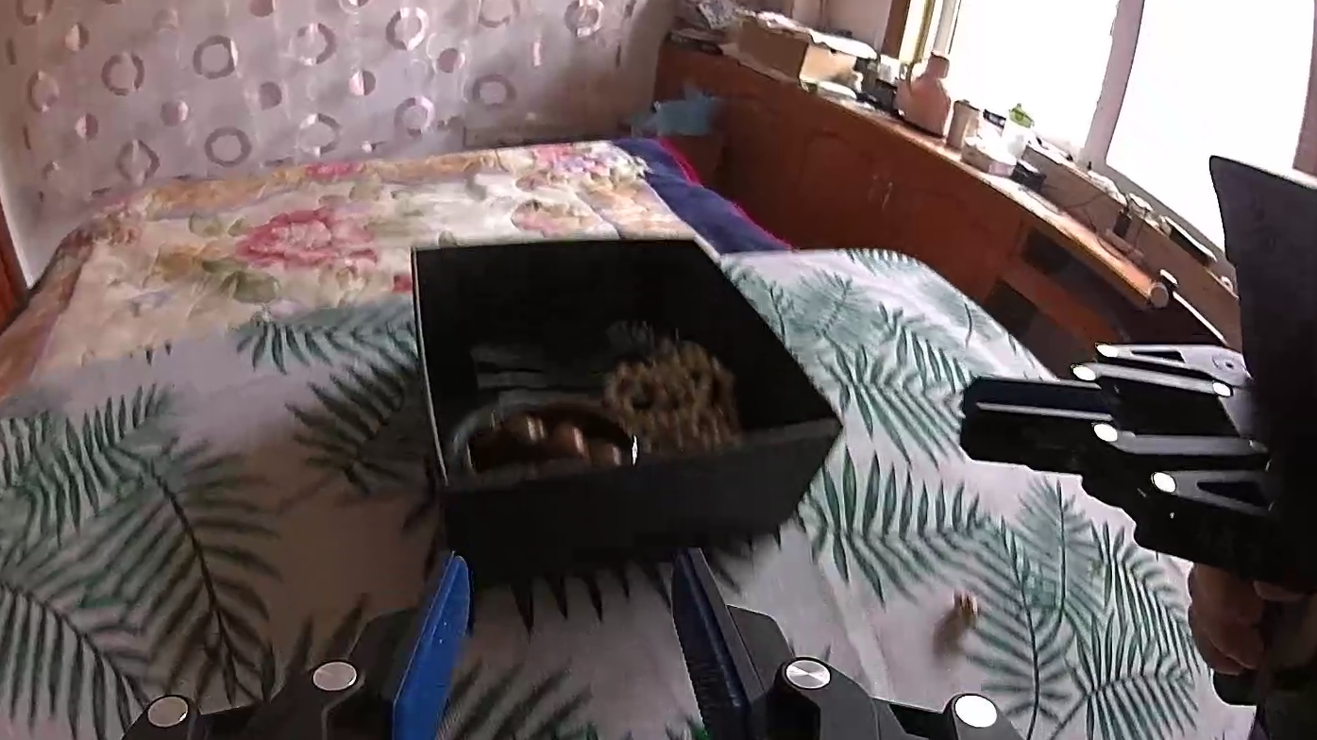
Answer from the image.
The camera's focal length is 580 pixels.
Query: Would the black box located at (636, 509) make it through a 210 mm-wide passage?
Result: Yes
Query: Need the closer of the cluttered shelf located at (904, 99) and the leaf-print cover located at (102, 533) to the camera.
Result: The leaf-print cover
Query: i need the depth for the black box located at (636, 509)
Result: 16.9 cm
